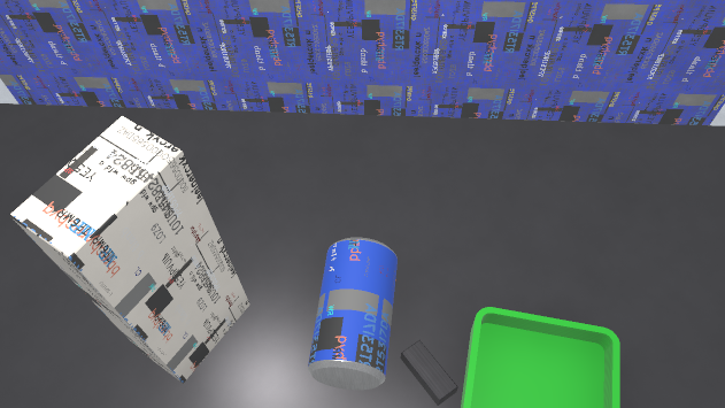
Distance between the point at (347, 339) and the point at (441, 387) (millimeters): 97 mm
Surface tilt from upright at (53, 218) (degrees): 90°
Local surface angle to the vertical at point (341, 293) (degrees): 71°
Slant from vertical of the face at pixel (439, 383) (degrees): 90°
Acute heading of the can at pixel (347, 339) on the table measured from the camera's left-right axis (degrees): 83°
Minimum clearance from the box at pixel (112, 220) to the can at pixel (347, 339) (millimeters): 71 mm
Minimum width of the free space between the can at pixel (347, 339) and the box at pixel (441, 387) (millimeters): 14 mm
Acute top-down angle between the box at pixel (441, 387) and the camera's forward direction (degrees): 33°
